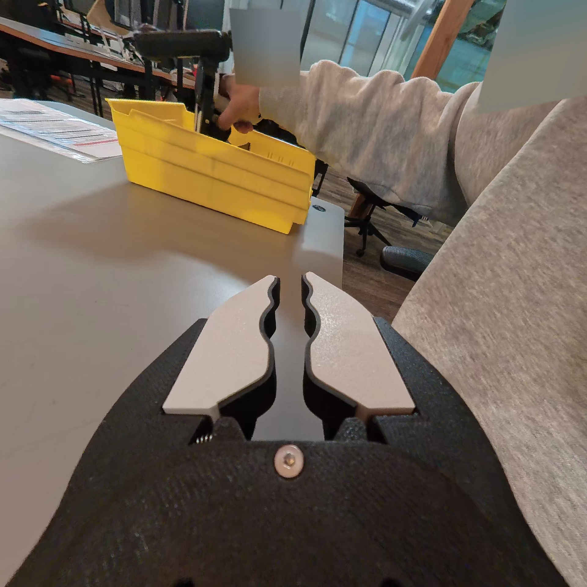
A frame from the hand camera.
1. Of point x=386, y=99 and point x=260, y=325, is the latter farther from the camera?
nope
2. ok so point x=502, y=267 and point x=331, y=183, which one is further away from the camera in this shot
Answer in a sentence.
Of point x=502, y=267 and point x=331, y=183, the more remote from the camera is point x=331, y=183.
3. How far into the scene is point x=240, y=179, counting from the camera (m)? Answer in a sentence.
The z-distance from the camera to point x=240, y=179 is 0.355 m.
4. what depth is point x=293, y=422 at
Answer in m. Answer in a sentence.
Point x=293, y=422 is at a depth of 0.177 m.
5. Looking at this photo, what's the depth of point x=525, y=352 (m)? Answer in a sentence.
From the viewpoint of this photo, point x=525, y=352 is 0.175 m away.
